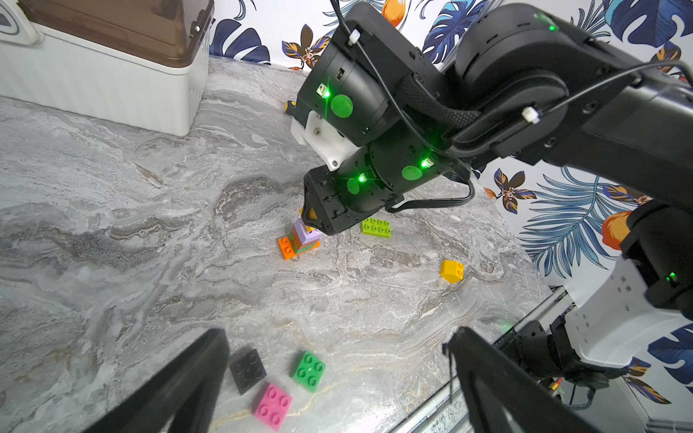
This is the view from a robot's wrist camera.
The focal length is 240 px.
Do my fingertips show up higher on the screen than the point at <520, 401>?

Yes

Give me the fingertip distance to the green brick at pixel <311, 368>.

Approx. 0.258 m

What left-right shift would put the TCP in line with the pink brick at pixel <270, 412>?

Left: 0.079 m

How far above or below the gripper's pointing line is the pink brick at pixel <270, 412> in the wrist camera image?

Down: 0.230 m

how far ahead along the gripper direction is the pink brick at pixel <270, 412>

Approx. 0.082 m

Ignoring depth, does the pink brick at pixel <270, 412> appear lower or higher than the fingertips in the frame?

Lower

